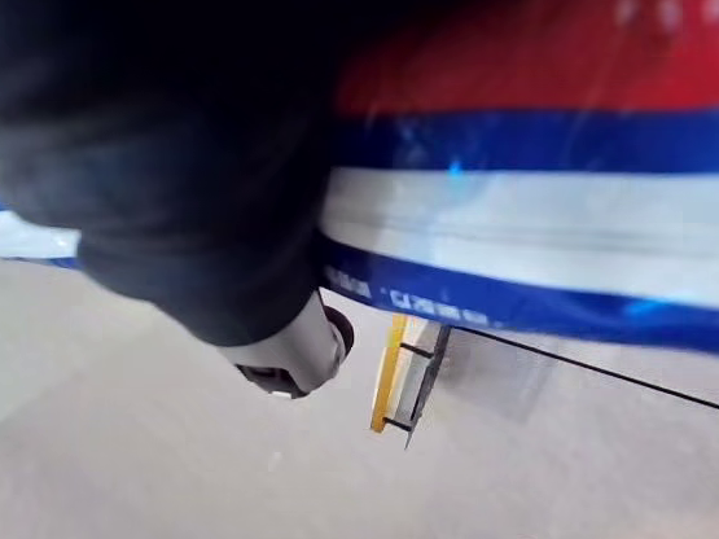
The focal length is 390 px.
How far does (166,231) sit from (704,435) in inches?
20.87

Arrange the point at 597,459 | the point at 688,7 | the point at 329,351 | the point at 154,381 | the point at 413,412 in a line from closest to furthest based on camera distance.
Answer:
the point at 688,7
the point at 329,351
the point at 413,412
the point at 597,459
the point at 154,381

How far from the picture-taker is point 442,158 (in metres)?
0.06

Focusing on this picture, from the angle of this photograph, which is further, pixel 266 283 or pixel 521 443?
pixel 521 443

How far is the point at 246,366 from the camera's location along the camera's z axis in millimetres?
91

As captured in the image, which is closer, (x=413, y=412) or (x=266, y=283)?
(x=266, y=283)

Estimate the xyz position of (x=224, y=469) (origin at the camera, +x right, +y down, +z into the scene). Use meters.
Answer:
(-0.277, 0.412, 0.763)

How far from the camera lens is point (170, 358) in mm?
674

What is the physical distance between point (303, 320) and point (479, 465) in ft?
1.75

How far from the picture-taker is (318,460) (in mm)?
643

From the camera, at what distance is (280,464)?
0.69 m

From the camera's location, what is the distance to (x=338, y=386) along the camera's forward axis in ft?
1.83

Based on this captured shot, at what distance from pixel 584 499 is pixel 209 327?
0.57m

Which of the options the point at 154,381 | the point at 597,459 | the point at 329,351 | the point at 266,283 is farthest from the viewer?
the point at 154,381

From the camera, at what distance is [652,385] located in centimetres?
39.5

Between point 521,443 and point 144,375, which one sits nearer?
point 521,443

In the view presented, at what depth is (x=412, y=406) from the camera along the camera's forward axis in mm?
384

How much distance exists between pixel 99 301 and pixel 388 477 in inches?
23.31

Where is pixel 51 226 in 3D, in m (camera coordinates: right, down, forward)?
(-0.048, -0.007, 0.060)

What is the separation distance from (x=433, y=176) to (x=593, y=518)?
60.0 cm

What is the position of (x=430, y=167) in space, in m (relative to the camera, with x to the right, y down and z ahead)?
(0.011, -0.016, 0.063)

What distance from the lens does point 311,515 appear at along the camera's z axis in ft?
2.35

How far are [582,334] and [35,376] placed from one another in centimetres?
124.8
